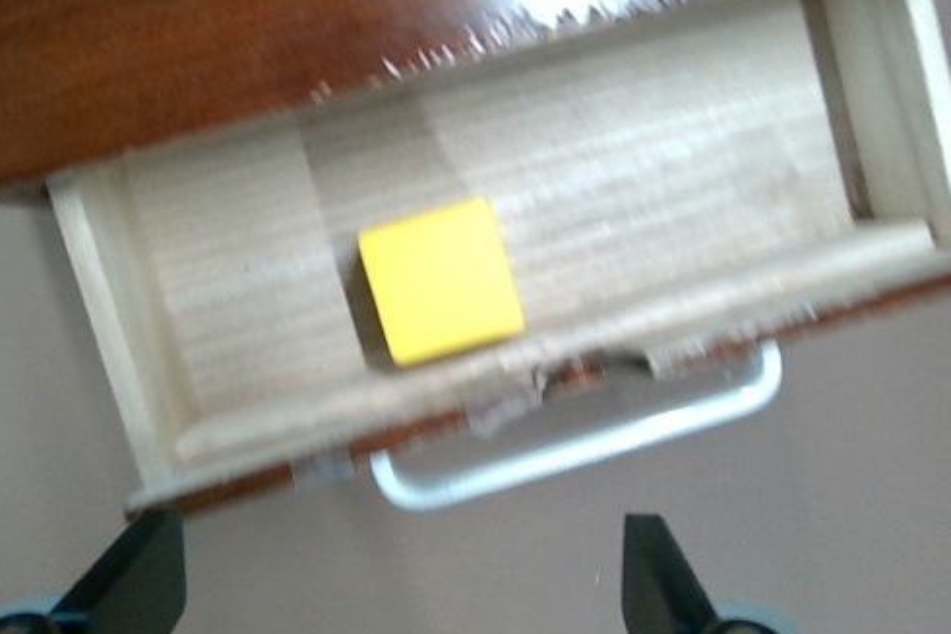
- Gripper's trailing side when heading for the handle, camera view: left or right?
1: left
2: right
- 1
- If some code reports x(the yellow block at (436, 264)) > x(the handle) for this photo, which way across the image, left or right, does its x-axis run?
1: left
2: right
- 1
